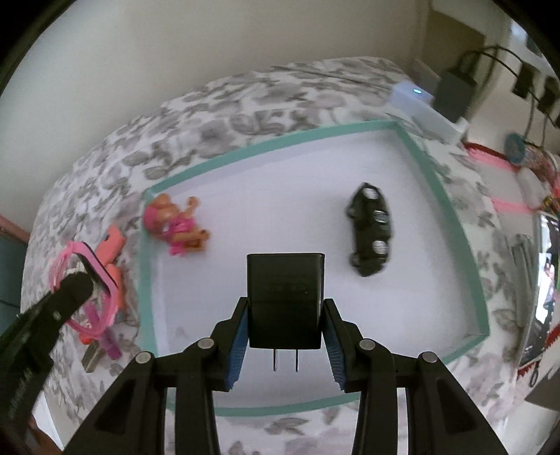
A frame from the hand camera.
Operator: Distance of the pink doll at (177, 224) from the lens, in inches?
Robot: About 7.2 inches.
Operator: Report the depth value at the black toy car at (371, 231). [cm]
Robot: Roughly 14.8 centimetres.
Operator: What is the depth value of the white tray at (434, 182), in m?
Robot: About 0.160 metres from the camera.
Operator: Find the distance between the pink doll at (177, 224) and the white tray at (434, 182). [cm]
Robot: 24.5 centimetres
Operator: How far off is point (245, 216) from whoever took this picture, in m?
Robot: Roughly 0.202 metres from the viewpoint.
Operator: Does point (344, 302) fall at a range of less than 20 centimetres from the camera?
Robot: yes
